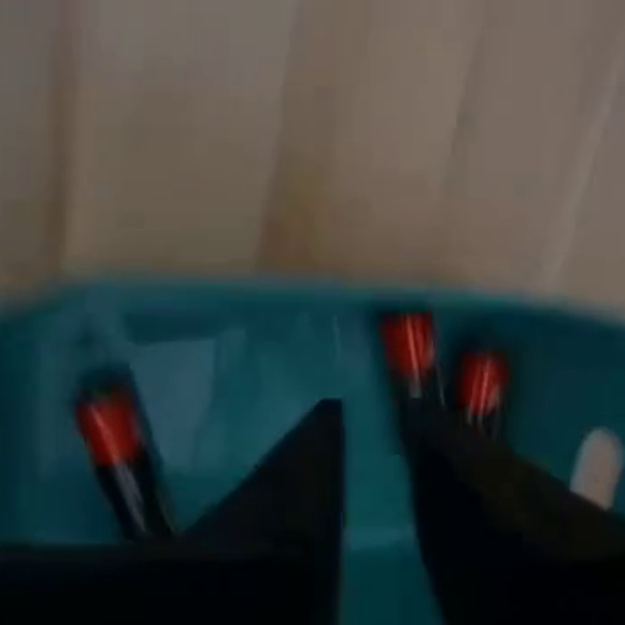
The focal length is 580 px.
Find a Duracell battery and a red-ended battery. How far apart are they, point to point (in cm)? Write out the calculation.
Duracell battery: at (110, 428), depth ≈ 14.0 cm
Red-ended battery: at (482, 373), depth ≈ 15.6 cm
Offset in the image plane ≈ 9.6 cm
Depth offset = 15.6 − 14.0 = 1.6 cm
Straight-line distance = √(offset in the image plane² + depth offset²) = √(9.6² + 1.6²) = 9.7 cm
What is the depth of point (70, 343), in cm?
13.9
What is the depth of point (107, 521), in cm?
15.4
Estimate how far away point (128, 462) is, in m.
0.142
